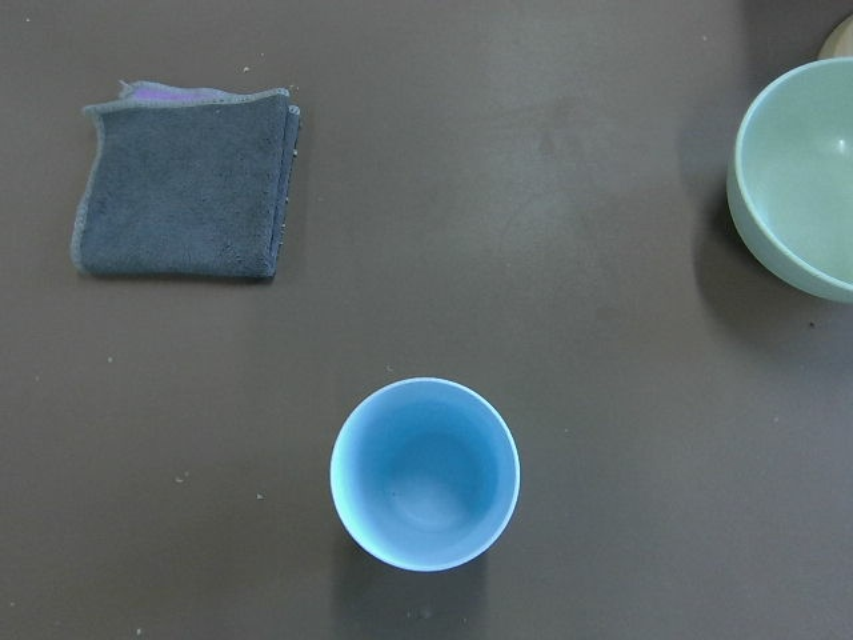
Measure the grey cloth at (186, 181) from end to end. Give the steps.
True size ~ 12.5 cm
Edge pixels: (90, 177), (287, 187)
Apparent size = sqrt((287 - 90)**2 + (187 - 177)**2) = 197 px
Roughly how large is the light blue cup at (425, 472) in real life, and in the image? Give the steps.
True size ~ 7.6 cm
Edge pixels: (425, 378), (425, 571)
Apparent size = 571 - 378 = 193 px
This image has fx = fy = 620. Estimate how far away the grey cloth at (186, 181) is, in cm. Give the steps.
Depth = focal length * true size / apparent size = 620 * 12.5 / 197 = 39.3 cm
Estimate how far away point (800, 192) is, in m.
0.353
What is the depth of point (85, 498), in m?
0.339
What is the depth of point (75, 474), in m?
0.343
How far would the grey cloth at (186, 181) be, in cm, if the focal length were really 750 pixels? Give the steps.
Depth = focal length * true size / apparent size = 750 * 12.5 / 197 = 47.6 cm
